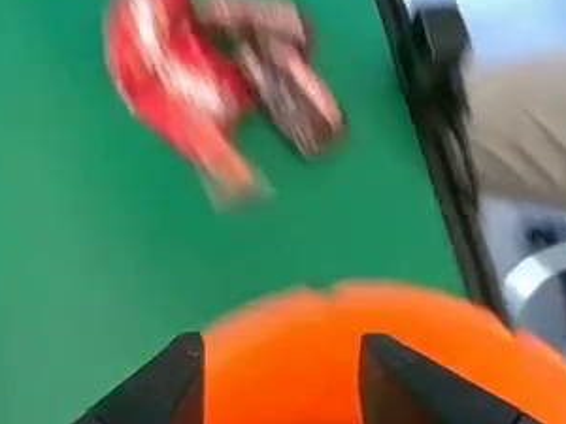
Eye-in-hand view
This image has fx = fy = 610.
Is the spot at (272, 215) nearer to the point the photo was taken from than the spot at (504, 377)? Reply YES or NO.
NO

Is the spot at (565, 55) nearer to the point the photo was taken from than the spot at (527, 16)? Reply YES or NO.
YES

Is the spot at (391, 409) nearer to the point the photo was taken from than the spot at (129, 204)? Reply YES or NO.
YES

Tell me the distance between the camera and the spot at (244, 68). Use cm. Tell me briefly.
It's 40.9 cm away.

How far is the spot at (129, 204) located from the spot at (527, 16) (cm)? Tell me briefly.
They're about 159.7 cm apart.

